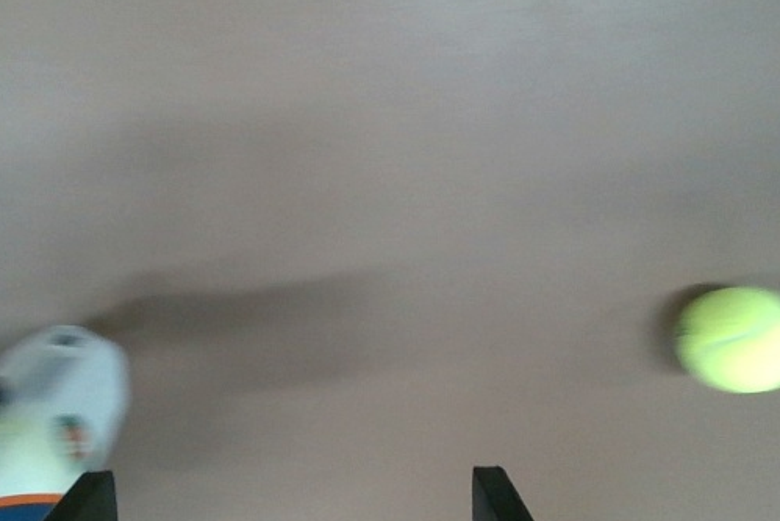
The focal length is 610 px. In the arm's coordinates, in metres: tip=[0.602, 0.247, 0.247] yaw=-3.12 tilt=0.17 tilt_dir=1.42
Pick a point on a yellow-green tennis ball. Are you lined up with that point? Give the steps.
Yellow-green tennis ball: at (743, 338)
Where the gripper would land: (326, 242)
Offset right in the image ≈ 0.259 m
Offset up in the image ≈ -0.051 m
Image right, in the arm's axes = (cos(yaw), sin(yaw)) = (cos(-3.12), sin(-3.12)) = (-1.000, -0.022)
Image up, in the arm's axes = (-sin(yaw), cos(yaw)) = (0.022, -1.000)
Move = offset right × image right + offset up × image up = 0.259 × (-1.000, -0.022) + (-0.051) × (0.022, -1.000) = (-0.260, 0.045) m
Goal = tip + move = (0.602, 0.247) + (-0.260, 0.045) = (0.342, 0.292) m
Length of the move = √((-0.260)² + 0.045²) = 0.264 m
Lined up (within 0.02 m)? 0.264 ≥ 0.02, so no
